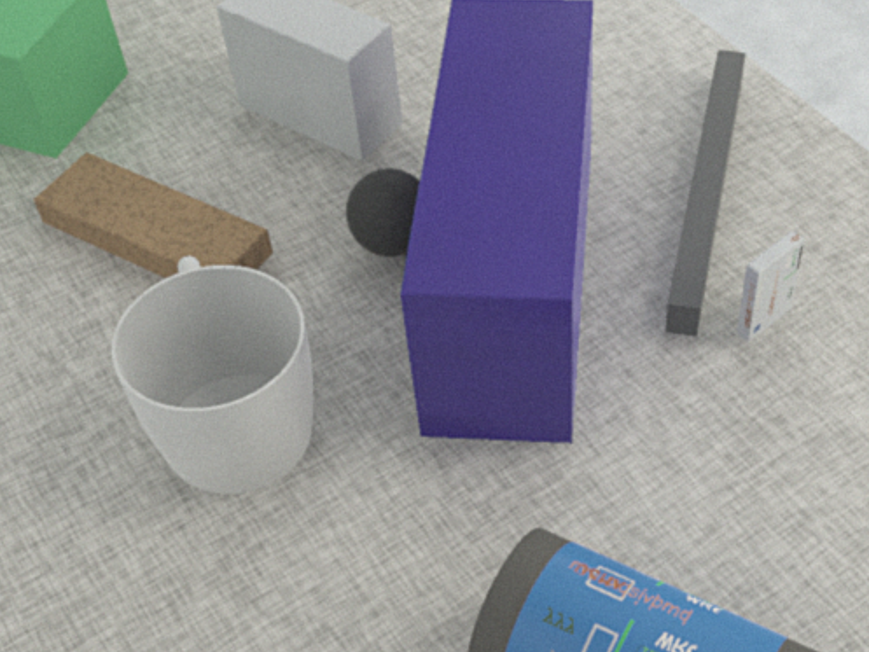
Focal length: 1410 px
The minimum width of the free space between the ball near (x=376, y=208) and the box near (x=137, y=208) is 41 mm.
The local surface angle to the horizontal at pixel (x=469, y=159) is 0 degrees.
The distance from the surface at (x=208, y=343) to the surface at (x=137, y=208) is 113 mm.
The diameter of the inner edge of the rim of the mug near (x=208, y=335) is 80 mm.
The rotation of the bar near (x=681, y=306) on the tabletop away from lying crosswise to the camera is 76 degrees.
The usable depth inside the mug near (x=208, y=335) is 68 mm.
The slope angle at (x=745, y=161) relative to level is 0 degrees.
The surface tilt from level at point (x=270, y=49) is 90 degrees.
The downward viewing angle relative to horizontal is 48 degrees.
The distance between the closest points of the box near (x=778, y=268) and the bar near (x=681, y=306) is 19 mm.
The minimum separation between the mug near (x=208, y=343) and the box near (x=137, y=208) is 20 mm.
